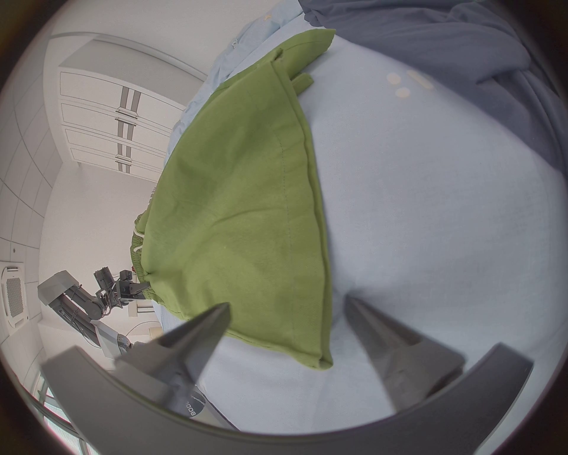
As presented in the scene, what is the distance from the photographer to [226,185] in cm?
14.5

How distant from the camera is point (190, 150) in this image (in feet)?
0.403

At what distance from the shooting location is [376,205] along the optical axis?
0.070 meters

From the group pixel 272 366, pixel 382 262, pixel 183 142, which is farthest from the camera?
pixel 183 142

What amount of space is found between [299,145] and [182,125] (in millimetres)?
942

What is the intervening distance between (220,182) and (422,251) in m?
0.165

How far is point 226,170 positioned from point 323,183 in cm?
9.7

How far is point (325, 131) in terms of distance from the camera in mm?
97

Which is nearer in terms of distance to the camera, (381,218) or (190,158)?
(381,218)

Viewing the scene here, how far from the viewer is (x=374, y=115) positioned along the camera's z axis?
74 millimetres

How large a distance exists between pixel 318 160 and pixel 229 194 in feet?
0.304

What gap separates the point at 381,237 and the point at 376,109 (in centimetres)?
8.2

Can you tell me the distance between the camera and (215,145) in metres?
0.123

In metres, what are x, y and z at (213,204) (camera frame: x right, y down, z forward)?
(-0.076, -0.025, 0.158)

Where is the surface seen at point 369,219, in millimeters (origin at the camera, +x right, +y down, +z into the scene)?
(44, -4, 71)

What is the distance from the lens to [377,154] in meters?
0.072

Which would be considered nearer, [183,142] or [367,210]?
[367,210]

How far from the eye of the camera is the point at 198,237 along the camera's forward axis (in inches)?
7.32

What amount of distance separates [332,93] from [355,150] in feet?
0.217

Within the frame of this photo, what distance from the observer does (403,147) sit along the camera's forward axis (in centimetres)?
6.2

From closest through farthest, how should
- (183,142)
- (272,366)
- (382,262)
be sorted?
(382,262), (272,366), (183,142)

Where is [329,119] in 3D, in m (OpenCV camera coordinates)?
(0.035, -0.080, 0.096)

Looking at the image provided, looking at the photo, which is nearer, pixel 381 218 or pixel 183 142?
pixel 381 218
